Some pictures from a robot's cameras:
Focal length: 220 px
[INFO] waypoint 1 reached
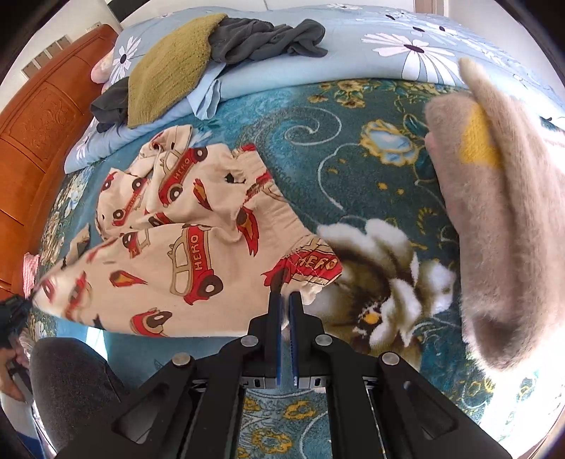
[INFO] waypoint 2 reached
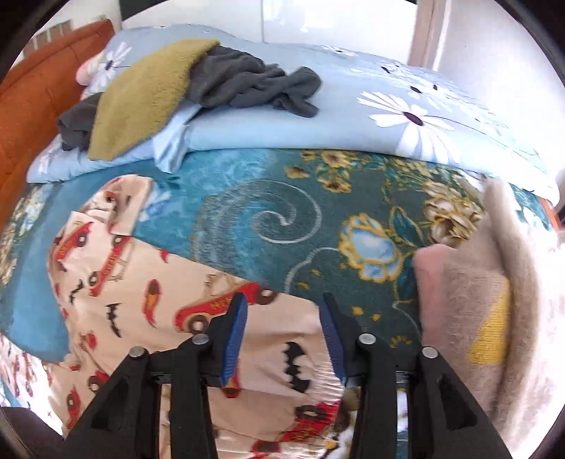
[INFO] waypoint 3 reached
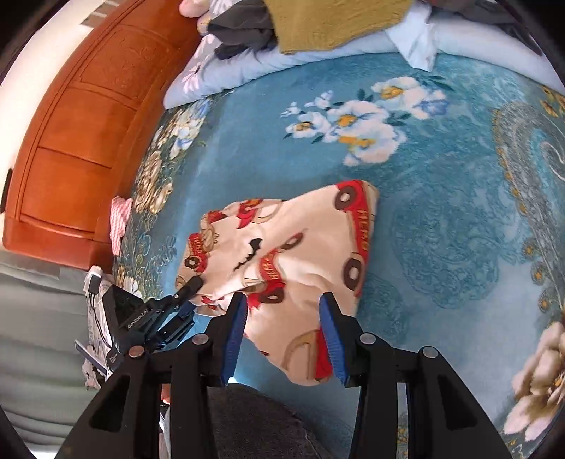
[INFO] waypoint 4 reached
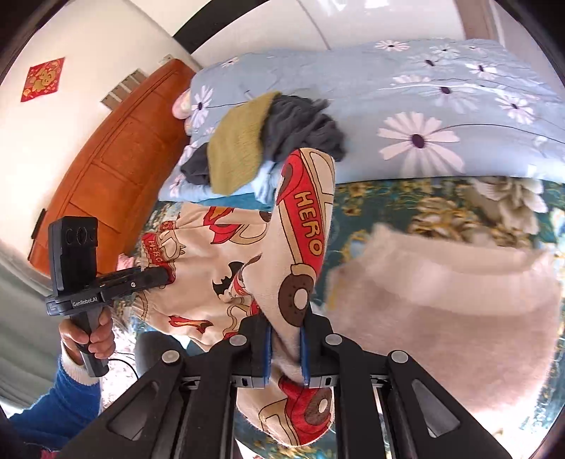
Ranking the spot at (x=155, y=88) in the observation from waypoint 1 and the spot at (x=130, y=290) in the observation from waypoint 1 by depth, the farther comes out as the spot at (x=155, y=88) in the observation from waypoint 1.
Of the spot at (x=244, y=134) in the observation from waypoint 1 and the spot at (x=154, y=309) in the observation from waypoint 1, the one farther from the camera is the spot at (x=244, y=134) in the observation from waypoint 1.
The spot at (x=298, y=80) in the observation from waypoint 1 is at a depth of 297 millimetres.
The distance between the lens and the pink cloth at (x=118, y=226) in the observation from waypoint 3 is 633 millimetres.
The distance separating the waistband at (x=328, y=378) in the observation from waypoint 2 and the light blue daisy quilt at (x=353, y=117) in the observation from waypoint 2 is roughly 347 millimetres.
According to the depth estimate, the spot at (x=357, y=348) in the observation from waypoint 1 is 154 millimetres from the camera.
